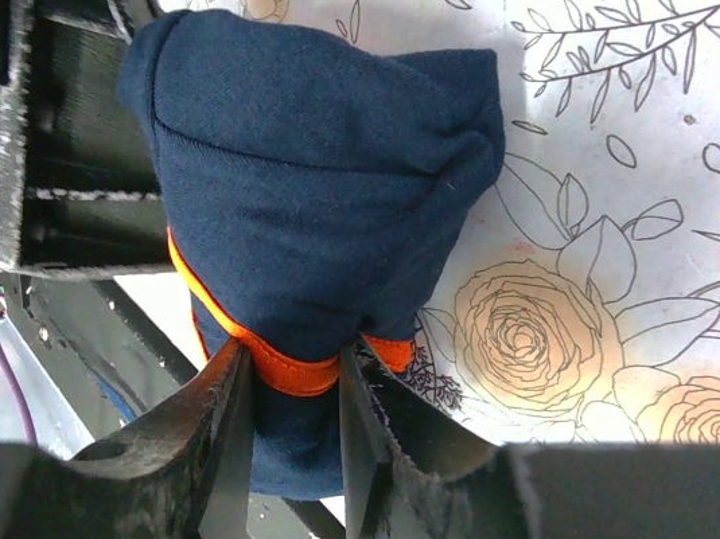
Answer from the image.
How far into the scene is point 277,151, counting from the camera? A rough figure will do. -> That's 10 cm.
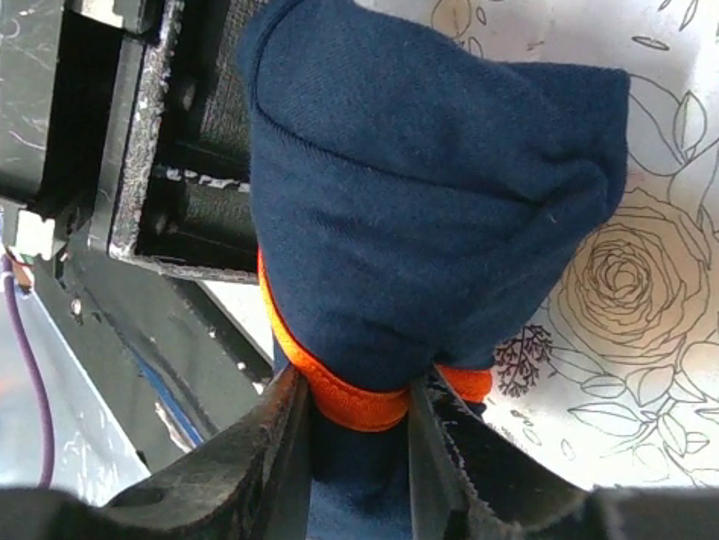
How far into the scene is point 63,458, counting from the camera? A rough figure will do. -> That's 48 cm.
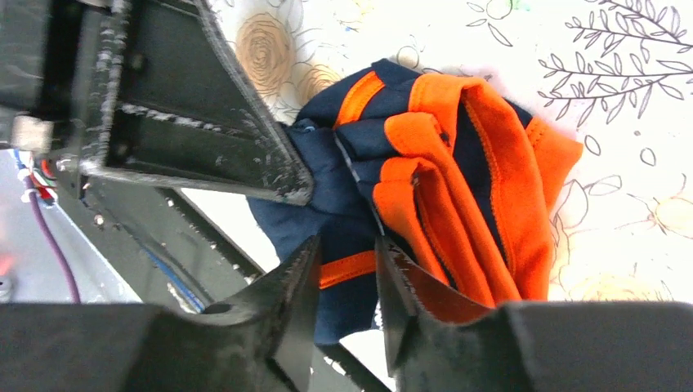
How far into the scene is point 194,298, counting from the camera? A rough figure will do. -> That's 27 cm.
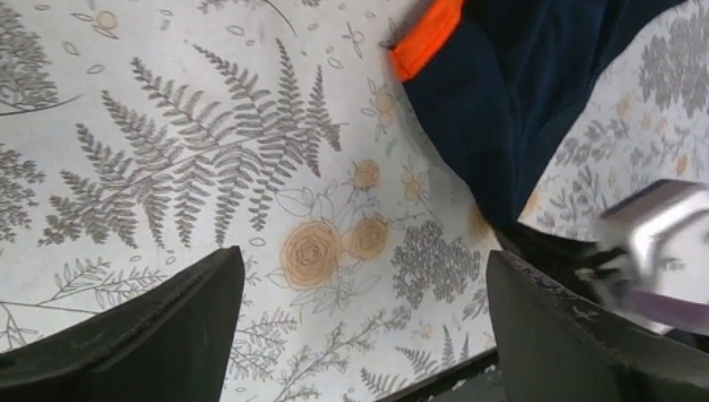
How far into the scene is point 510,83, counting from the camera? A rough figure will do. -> That's 35 cm.
